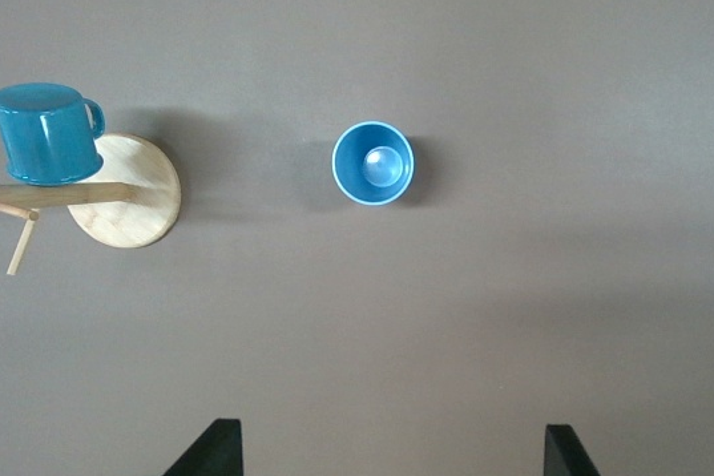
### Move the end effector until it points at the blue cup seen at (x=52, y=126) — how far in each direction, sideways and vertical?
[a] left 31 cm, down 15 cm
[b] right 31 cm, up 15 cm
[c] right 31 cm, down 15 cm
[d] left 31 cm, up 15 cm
d

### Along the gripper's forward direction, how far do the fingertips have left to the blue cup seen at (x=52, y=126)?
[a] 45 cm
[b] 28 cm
b

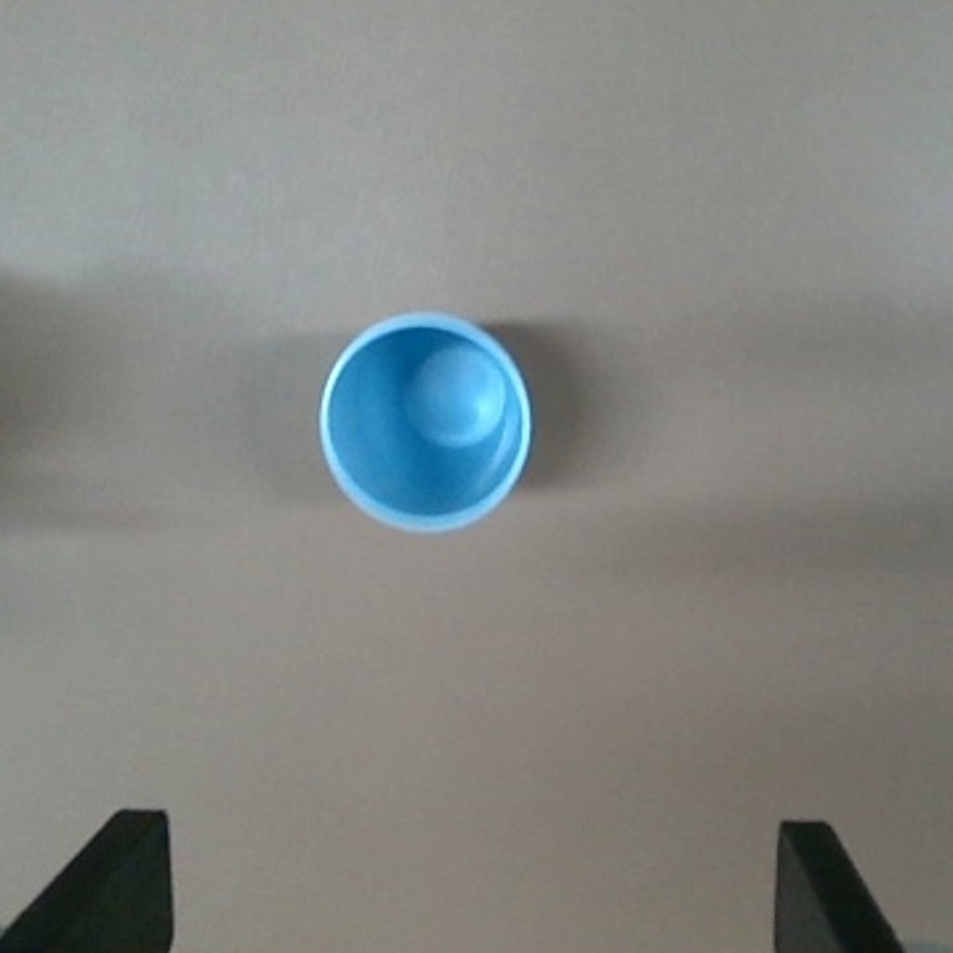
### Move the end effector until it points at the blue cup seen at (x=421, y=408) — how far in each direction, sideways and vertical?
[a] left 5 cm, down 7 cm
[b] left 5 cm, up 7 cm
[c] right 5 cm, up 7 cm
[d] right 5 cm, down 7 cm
b

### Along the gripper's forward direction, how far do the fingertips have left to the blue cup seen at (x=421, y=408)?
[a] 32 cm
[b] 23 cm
a

